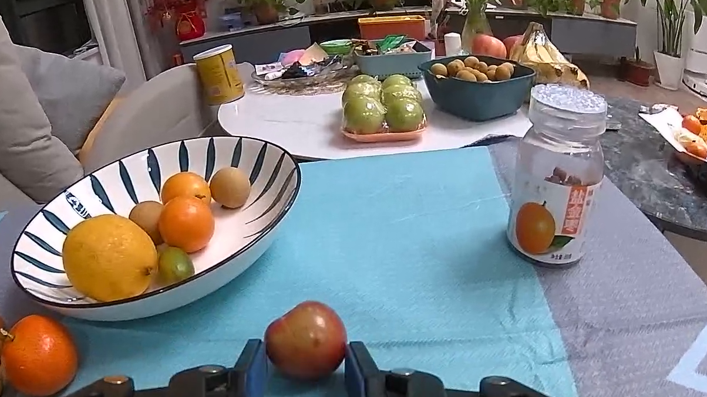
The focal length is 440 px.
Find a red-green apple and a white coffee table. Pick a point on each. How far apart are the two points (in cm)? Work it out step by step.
Red-green apple: at (306, 339), depth ≈ 14.3 cm
White coffee table: at (300, 126), depth ≈ 71.3 cm
Offset in the image plane ≈ 22.9 cm
Depth offset = 71.3 - 14.3 = 57.0 cm
Total distance = √(offset in the image plane² + depth offset²) = √(22.9² + 57.0²) = 61.4 cm
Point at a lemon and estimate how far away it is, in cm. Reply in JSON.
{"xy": [110, 257], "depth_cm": 19.1}
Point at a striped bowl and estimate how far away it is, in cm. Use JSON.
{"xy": [253, 156], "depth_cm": 28.7}
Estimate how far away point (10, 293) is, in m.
0.245
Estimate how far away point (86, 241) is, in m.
0.194
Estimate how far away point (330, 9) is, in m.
2.147
